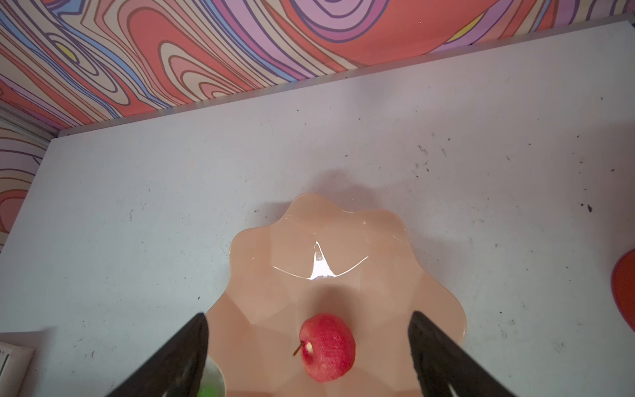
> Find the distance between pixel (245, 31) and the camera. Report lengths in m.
Pixel (245, 31) sits about 0.379m away.
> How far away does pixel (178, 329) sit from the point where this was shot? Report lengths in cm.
I'd say 32.0cm.
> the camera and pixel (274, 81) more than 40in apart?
nope
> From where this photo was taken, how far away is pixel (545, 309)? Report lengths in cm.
23.4cm, roughly.
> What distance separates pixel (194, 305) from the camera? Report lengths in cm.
Around 32.6cm.
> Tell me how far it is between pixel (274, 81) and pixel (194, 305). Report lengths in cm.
I get 40.7cm.
